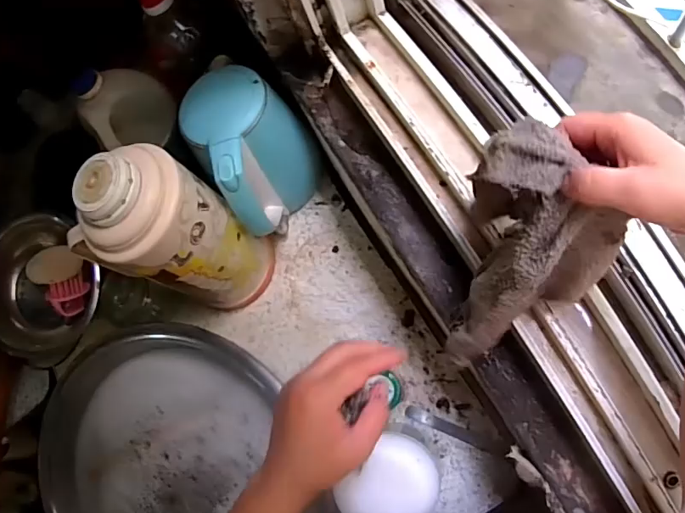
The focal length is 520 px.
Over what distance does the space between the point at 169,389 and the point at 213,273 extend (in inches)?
6.91

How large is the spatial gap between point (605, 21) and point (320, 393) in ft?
1.65

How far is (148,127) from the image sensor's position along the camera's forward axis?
601 millimetres

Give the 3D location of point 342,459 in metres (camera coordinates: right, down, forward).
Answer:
(-0.002, 0.135, 0.331)

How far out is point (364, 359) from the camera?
348mm

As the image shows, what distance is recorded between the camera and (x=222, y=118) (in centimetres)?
53.6

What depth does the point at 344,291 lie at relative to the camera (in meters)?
0.68

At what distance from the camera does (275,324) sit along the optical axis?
0.69 m

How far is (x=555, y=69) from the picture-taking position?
499 mm

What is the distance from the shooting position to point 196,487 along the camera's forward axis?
1.983ft

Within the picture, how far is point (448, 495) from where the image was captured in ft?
1.95

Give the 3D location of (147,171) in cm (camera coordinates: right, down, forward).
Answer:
(-17.6, -7.7, 44.2)

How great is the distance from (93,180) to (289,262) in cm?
33.4

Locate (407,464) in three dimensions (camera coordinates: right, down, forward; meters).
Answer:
(0.060, 0.200, 0.471)

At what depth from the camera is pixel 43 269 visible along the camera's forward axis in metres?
0.62
